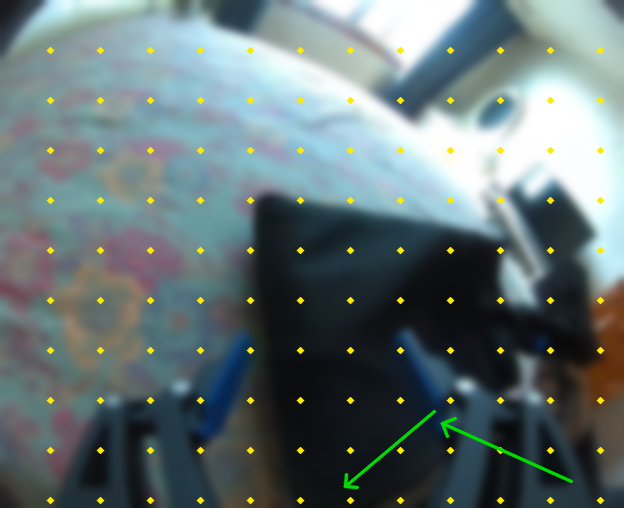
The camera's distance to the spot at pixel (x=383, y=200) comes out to 451 millimetres.
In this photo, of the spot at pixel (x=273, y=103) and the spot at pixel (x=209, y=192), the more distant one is the spot at pixel (x=273, y=103).
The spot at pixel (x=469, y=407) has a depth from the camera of 57 millimetres.
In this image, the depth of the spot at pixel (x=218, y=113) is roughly 347 millimetres.
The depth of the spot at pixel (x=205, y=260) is 198 millimetres.
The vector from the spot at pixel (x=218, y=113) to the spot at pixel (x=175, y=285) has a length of 307 millimetres.
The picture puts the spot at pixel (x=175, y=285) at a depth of 171 millimetres.
